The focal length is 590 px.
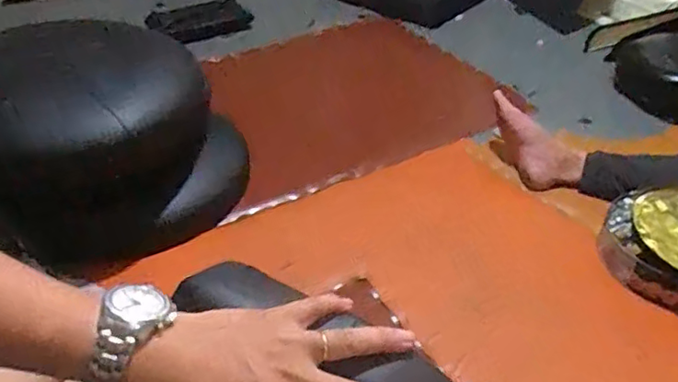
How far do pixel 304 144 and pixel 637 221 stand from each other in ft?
3.319

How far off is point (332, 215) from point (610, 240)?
0.496 metres

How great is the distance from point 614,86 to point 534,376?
1.037 meters

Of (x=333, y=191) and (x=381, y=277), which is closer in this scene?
(x=381, y=277)

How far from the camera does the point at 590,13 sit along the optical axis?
5.659ft

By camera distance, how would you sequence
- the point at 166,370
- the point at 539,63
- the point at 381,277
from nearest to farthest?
the point at 166,370, the point at 381,277, the point at 539,63

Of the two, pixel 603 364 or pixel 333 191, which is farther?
pixel 333 191

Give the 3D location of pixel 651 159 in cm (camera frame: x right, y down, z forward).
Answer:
(60.5, -6.0, 113.2)

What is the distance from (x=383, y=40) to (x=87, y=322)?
153.5 cm

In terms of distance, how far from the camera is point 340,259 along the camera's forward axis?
3.334ft

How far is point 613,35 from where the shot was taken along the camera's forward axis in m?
1.629

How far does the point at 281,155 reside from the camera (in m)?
1.787

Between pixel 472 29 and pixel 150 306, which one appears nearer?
pixel 150 306

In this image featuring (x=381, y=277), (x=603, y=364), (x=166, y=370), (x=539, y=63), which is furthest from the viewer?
(x=539, y=63)

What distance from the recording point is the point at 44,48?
1103mm

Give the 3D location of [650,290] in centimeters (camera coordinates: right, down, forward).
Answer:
(52.0, 16.6, 97.1)

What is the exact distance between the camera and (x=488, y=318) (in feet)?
2.982

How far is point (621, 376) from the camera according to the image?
850 mm

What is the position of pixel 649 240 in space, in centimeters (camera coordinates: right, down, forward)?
(52.1, 8.3, 98.0)

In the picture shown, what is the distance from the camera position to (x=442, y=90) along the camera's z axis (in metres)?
1.757

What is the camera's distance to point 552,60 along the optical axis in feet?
5.548

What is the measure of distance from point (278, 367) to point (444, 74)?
149.0 centimetres

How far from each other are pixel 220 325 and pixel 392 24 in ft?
5.117
